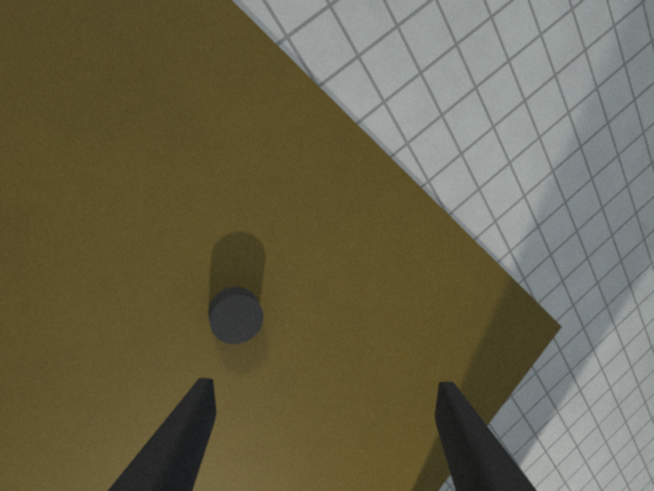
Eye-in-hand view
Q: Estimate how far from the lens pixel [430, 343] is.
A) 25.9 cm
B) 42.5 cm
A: A) 25.9 cm
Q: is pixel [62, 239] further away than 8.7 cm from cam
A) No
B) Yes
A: B) Yes
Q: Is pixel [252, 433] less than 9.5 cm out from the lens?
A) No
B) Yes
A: A) No
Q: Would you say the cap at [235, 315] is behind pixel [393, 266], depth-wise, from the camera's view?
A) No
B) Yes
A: A) No
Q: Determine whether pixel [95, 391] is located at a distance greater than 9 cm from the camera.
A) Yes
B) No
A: A) Yes
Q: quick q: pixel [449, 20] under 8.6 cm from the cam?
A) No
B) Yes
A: A) No
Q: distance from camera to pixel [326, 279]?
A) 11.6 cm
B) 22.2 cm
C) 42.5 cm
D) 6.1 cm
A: B) 22.2 cm
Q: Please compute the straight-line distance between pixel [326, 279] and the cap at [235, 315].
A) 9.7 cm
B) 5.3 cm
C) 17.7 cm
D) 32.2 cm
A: B) 5.3 cm
